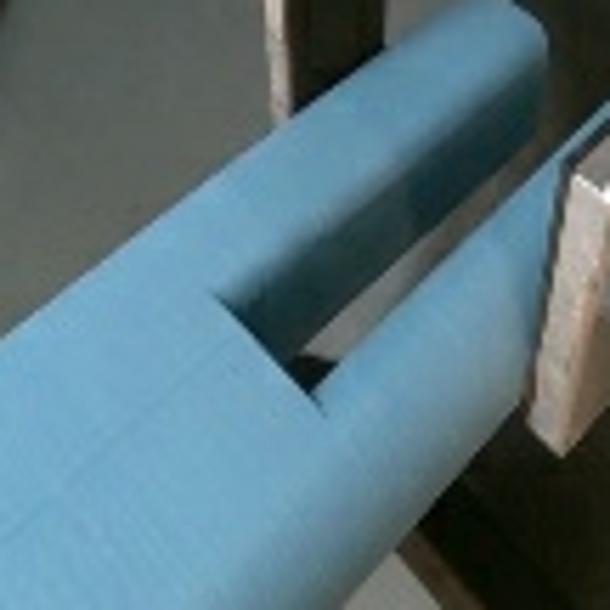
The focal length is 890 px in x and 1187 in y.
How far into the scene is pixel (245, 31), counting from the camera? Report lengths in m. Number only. 0.306
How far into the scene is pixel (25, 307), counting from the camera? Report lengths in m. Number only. 0.354
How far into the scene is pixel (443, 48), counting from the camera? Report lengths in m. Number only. 0.165
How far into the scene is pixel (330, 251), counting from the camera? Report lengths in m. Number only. 0.147
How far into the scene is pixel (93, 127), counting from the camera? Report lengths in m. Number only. 0.343
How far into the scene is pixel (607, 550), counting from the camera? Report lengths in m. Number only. 0.211
